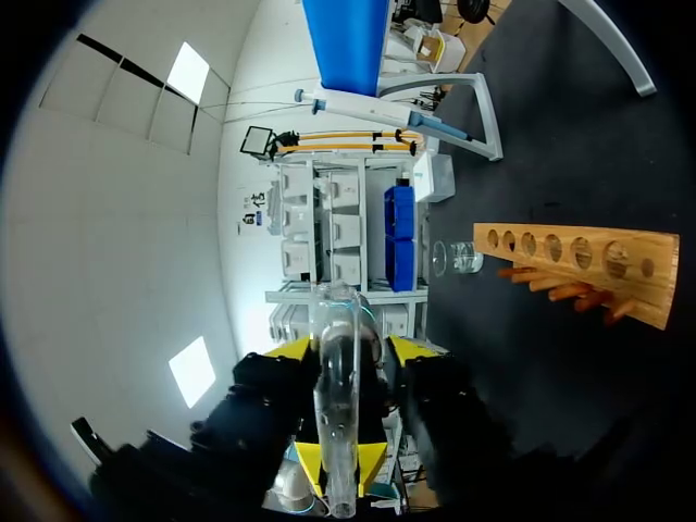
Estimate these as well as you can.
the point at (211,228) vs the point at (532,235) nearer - the point at (532,235)
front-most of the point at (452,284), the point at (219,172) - the point at (452,284)
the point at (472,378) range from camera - 37.8 centimeters
